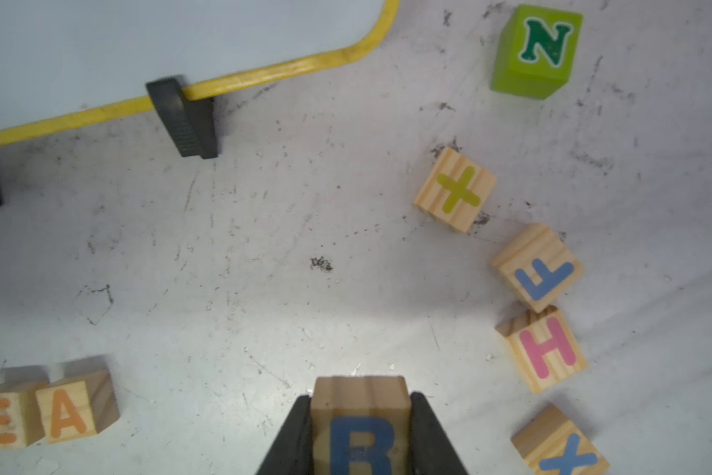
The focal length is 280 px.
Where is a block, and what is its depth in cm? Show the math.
Pixel: (454, 193)
Endpoints: (430, 175), (482, 205)
Size in pixels = sqrt((482 - 430)^2 + (205 - 175)^2) = 60 px
True size ≈ 2.9 cm
Depth = focal length * true size / size in pixels = 280 * 2.9 / 60 = 13.5 cm
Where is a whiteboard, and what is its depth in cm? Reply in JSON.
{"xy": [51, 59], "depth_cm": 12.1}
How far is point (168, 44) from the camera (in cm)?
11.9
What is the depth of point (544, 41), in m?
0.13
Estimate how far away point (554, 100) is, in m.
0.15
